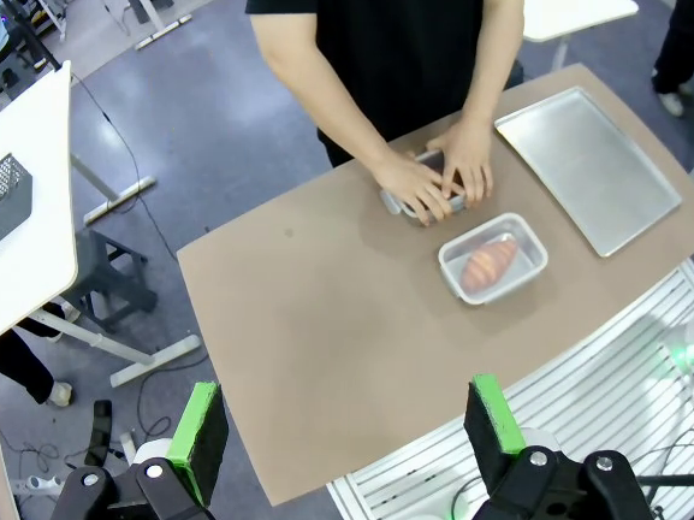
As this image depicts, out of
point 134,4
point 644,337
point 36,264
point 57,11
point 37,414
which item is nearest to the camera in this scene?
point 644,337

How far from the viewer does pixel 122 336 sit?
1908 millimetres

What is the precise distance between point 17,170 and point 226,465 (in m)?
1.374

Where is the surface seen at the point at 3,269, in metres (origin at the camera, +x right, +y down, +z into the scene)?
(-1.085, 0.022, 1.074)

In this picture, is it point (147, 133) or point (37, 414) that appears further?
point (147, 133)

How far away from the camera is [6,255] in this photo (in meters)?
1.097

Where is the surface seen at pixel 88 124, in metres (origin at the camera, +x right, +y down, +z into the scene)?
(-1.830, -0.967, 2.619)

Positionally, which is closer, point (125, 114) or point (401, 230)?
point (401, 230)

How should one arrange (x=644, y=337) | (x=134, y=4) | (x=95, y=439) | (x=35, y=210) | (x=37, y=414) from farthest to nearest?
1. (x=134, y=4)
2. (x=37, y=414)
3. (x=95, y=439)
4. (x=35, y=210)
5. (x=644, y=337)

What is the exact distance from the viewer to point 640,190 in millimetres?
846

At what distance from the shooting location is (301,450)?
744mm

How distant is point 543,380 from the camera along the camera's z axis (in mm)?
853

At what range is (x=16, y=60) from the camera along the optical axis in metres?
3.009

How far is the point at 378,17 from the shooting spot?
2.426 ft

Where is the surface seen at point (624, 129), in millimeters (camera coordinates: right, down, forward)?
(707, -336, 923)

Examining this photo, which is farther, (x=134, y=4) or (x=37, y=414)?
(x=134, y=4)

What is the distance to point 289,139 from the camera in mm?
2212

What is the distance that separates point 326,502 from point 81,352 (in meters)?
1.426

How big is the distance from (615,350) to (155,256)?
1991 mm

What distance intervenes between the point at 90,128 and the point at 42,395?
184.8 centimetres

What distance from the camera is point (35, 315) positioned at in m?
1.120

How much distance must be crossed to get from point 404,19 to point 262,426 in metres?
0.821

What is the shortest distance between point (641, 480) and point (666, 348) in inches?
13.24
